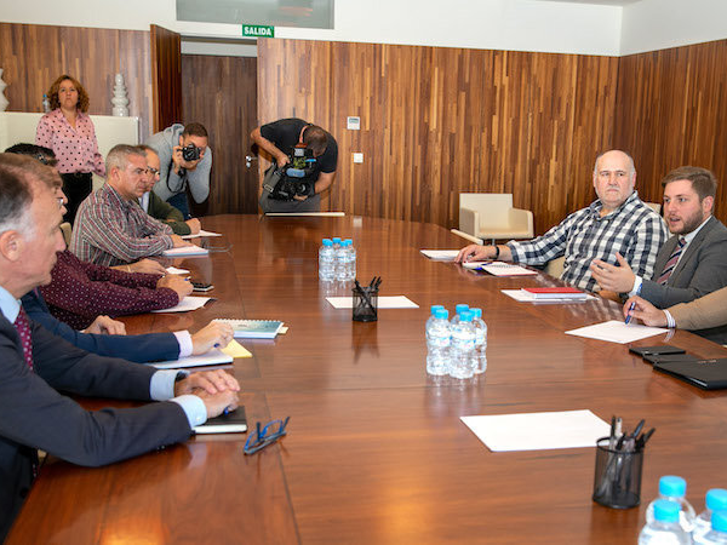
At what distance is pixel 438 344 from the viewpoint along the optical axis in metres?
2.08

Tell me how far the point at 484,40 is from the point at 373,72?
1.31 meters

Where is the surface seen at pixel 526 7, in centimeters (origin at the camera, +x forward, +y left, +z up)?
(843, -182, 296)

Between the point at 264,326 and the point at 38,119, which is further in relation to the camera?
the point at 38,119

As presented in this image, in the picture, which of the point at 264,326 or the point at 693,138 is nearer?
the point at 264,326

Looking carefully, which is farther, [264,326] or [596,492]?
[264,326]

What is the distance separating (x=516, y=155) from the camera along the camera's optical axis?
8.80 m

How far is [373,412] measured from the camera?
178 cm

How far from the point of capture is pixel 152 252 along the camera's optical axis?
3992 millimetres

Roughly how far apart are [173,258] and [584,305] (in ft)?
7.03

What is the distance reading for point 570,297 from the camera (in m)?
3.09

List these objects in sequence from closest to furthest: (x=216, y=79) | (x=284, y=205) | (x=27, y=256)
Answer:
(x=27, y=256)
(x=284, y=205)
(x=216, y=79)

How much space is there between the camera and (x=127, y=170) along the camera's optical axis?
3.93m

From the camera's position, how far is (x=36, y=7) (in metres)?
7.47

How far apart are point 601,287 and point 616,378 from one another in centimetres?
149

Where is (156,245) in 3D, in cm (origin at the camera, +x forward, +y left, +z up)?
(402, 107, 14)

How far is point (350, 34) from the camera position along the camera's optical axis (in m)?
8.18

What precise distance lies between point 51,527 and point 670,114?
7662 millimetres

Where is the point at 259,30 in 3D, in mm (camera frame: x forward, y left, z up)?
(7991, 1076, 2518)

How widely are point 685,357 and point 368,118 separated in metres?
6.55

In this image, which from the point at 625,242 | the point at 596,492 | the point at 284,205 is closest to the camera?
the point at 596,492

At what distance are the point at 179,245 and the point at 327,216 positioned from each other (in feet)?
7.04

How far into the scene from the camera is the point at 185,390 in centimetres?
181
